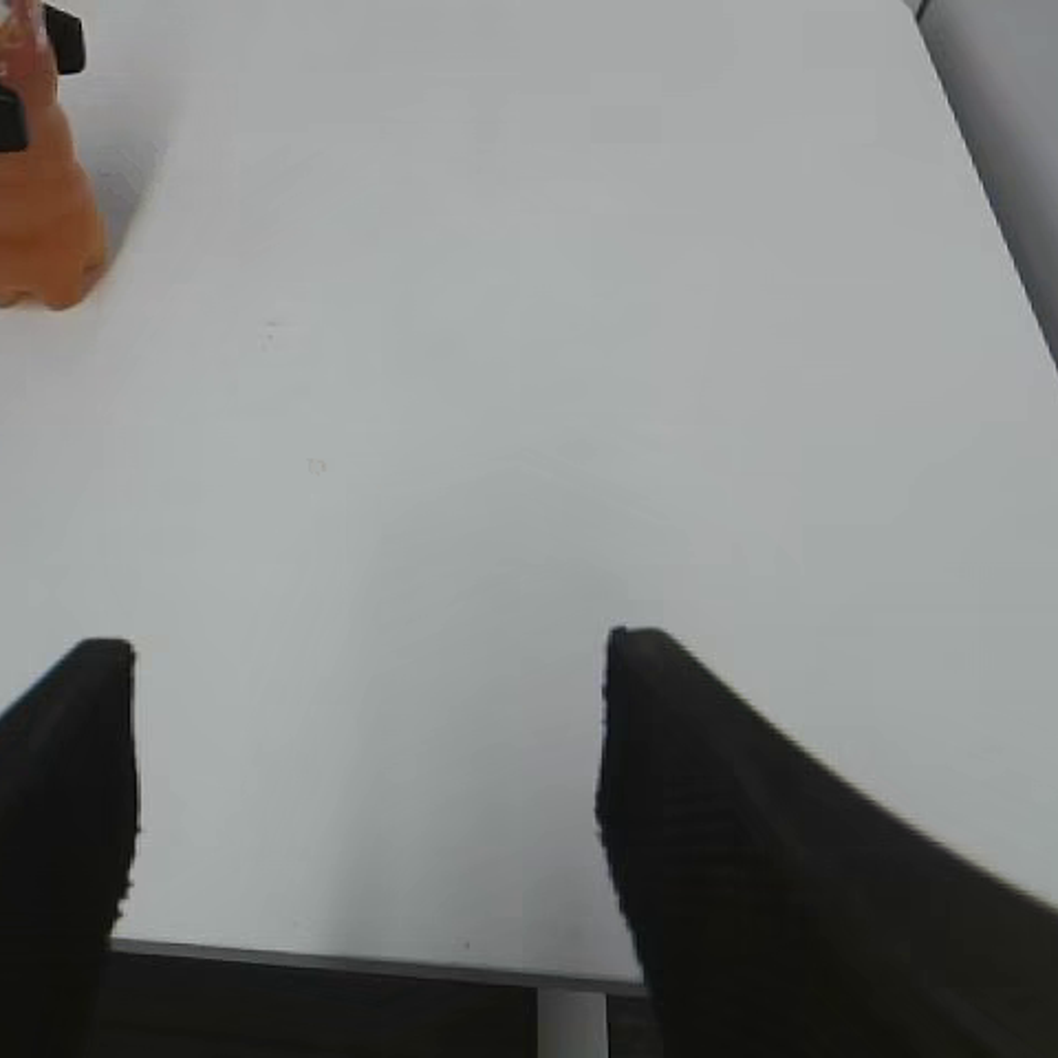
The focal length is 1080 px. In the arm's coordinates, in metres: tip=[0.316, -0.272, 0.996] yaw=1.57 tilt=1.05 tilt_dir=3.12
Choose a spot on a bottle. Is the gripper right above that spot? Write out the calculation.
Bottle: pixel (9, 186)
Spot straight below the gripper: (349, 1053)
Offset right in the picture ≈ -0.136 m
Offset up in the picture ≈ 0.311 m
Picture right, in the arm's axes = (cos(yaw), sin(yaw)) = (cos(1.57), sin(1.57)) = (0.001, 1.000)
Picture up, in the arm's axes = (-sin(yaw), cos(yaw)) = (-1.000, 0.001)
Move = offset right × picture right + offset up × picture up = -0.136 × (0.001, 1.000) + 0.311 × (-1.000, 0.001) = (-0.311, -0.136) m
New position = tip + move = (0.316, -0.272) + (-0.311, -0.136) = (0.005, -0.408) m
Distance to move = √((-0.311)² + (-0.136)²) = 0.339 m
Lined up (within 0.02 m)? 0.339 ≥ 0.02, so no
